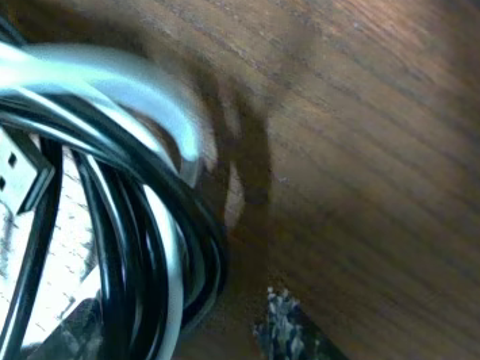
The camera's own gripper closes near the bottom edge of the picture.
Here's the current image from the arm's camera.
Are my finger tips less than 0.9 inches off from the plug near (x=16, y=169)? no
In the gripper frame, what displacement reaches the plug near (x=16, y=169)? 1.3 inches to the left, 1.4 inches up and 0.5 inches forward
